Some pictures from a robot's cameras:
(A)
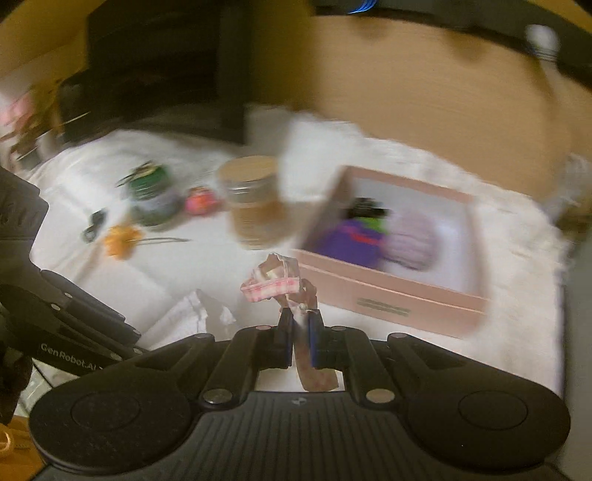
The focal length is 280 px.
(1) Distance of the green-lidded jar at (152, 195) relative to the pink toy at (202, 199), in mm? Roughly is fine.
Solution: Looks like 75 mm.
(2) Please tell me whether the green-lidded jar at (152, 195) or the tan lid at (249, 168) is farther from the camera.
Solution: That's the green-lidded jar.
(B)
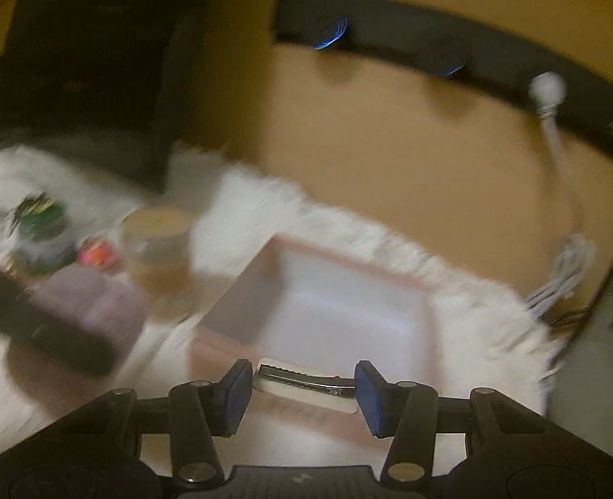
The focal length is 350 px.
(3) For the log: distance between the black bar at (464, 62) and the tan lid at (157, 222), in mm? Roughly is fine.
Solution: About 353 mm, straight-line.
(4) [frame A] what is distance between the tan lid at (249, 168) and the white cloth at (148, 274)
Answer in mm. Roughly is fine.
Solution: Best guess: 175 mm.
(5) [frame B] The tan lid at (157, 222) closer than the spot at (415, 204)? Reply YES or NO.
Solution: YES
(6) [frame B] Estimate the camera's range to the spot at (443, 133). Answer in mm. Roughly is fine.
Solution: It's about 382 mm away.
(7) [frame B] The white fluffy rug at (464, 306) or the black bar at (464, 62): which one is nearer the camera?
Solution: I'd say the black bar.
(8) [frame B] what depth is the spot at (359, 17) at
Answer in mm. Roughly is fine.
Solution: Somewhere near 364 mm.
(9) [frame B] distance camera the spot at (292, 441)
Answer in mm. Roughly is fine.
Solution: It's roughly 244 mm from the lens.
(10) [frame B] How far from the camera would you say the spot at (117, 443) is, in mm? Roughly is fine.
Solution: Depth: 57 mm.
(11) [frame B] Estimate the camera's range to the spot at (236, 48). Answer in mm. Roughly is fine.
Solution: About 464 mm.
